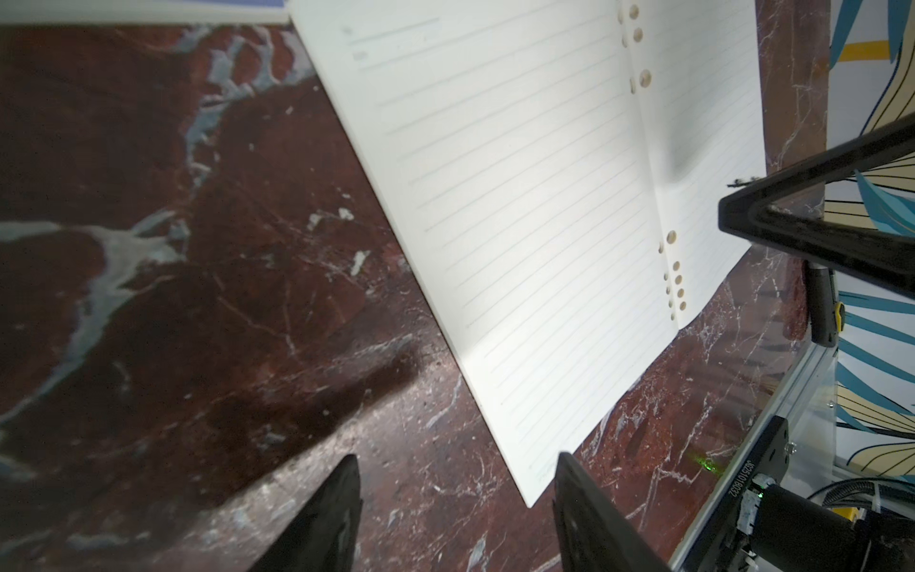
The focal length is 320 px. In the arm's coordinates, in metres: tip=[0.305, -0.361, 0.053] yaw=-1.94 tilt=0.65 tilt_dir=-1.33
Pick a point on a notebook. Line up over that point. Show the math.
Notebook: pixel (520, 199)
Spot straight below the gripper: (410, 415)
Offset right in the picture ≈ 0.053 m
Offset up in the picture ≈ 0.079 m
Picture right, in the arm's axes = (cos(yaw), sin(yaw)) = (cos(-1.94), sin(-1.94)) = (-0.361, -0.933)
Picture up, in the arm's axes = (-sin(yaw), cos(yaw)) = (0.933, -0.361)
Move = offset right × picture right + offset up × picture up = 0.053 × (-0.361, -0.933) + 0.079 × (0.933, -0.361) = (0.055, -0.078) m
Target = tip + move = (0.305, -0.361) + (0.055, -0.078) = (0.360, -0.439) m
Distance to move = √(0.055² + (-0.078)²) = 0.095 m
Lined up already (within 0.02 m)? 0.095 ≥ 0.02, so no
